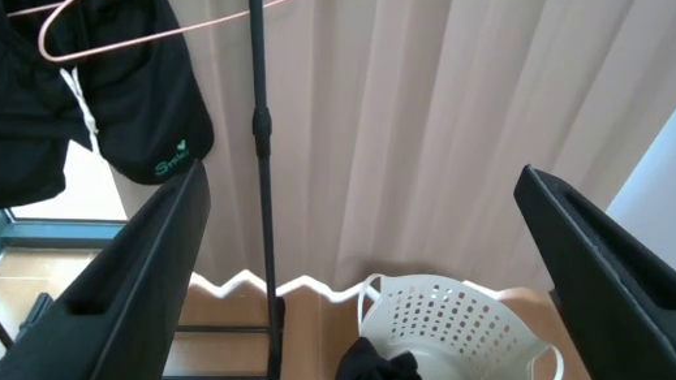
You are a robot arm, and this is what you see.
| which farther pixel (507,216) or pixel (380,47) | Pixel (507,216) |
| pixel (63,258) depth | 1.40 metres |
| pixel (50,14) camera range | 0.64 metres |
| pixel (496,264) z distance from camera | 1.36 metres |
| camera depth of pixel (446,310) | 1.17 metres |
| pixel (201,319) distance to camera | 1.30 metres |
